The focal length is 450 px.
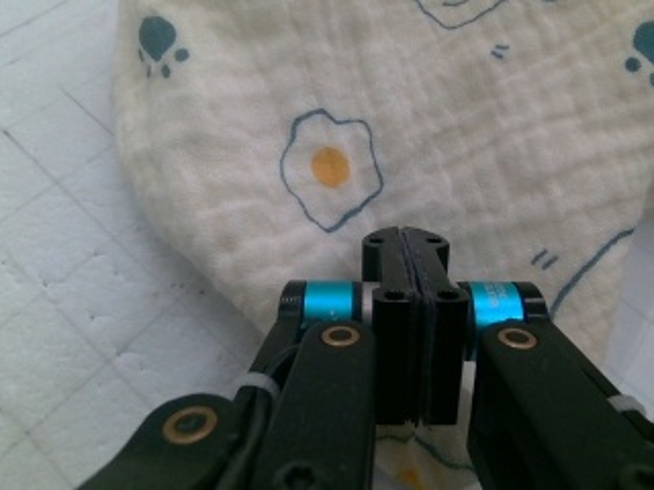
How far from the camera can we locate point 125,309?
10.9 centimetres

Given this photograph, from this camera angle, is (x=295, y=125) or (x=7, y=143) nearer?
(x=295, y=125)

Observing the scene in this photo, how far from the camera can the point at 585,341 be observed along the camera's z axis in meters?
0.092

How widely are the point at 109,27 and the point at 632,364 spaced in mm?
184

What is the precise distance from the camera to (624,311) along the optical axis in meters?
0.116

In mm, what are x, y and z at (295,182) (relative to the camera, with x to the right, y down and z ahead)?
(-7, -14, 100)

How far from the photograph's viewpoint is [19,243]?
11.4cm

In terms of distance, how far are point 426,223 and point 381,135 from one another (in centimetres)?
2.3

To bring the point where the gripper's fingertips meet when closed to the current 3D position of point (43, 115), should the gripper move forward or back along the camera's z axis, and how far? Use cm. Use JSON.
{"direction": "forward", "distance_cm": 1.8}

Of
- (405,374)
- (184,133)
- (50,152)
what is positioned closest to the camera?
(405,374)

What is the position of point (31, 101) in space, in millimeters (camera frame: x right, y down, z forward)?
(-84, -41, 133)

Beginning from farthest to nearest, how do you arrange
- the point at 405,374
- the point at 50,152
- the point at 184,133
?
1. the point at 50,152
2. the point at 184,133
3. the point at 405,374

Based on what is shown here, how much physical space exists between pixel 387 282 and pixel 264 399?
0.028 m

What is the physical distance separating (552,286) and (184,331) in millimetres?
85

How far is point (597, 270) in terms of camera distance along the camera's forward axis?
3.65 inches

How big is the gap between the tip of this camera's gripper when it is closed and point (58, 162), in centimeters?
9.6

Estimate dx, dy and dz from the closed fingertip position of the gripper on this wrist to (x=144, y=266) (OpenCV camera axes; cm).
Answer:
(-6.3, -0.2, 0.1)

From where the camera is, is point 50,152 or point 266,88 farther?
point 50,152

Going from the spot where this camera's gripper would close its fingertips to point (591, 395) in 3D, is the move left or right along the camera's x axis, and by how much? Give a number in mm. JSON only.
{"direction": "right", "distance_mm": 17}

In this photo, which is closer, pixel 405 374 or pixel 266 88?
pixel 405 374

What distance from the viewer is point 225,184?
0.309 feet

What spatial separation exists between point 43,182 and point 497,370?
0.121m

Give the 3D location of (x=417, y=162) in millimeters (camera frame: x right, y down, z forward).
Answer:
(21, -19, 101)

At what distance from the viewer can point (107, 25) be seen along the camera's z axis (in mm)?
147

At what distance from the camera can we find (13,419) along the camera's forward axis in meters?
0.098

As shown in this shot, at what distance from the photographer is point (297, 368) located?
2.49 inches
